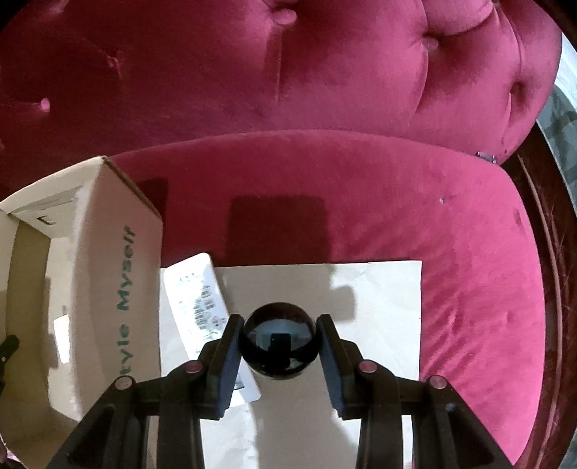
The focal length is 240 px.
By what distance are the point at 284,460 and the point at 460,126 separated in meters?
0.471

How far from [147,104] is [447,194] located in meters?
0.389

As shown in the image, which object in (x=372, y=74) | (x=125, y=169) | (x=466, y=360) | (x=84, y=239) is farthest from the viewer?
(x=125, y=169)

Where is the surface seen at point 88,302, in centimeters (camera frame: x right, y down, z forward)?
(-12.1, 3.8, 10.3)

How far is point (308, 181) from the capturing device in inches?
9.92

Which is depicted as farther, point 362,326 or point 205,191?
point 205,191

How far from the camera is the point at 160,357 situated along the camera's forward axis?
0.601ft

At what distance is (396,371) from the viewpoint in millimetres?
182

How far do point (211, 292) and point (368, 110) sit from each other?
0.904 ft

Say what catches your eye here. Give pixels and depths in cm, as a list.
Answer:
- crimson tufted sofa [325, 67]: 21.9 cm
- white paper sheet [379, 301]: 20.2 cm
- glossy black ball [280, 346]: 9.3 cm
- cardboard box [102, 262]: 12.3 cm
- white remote [202, 297]: 18.4 cm

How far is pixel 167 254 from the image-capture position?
0.218m

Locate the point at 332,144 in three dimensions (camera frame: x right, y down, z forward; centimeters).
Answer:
(5.4, -11.1, 27.7)

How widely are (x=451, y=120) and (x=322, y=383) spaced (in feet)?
1.216

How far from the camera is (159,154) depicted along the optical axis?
0.275 metres

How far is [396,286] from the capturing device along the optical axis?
8.06 inches

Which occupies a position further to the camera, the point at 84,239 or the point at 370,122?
the point at 370,122

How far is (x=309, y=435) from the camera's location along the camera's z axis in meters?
0.162

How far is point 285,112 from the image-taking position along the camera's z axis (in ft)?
0.888
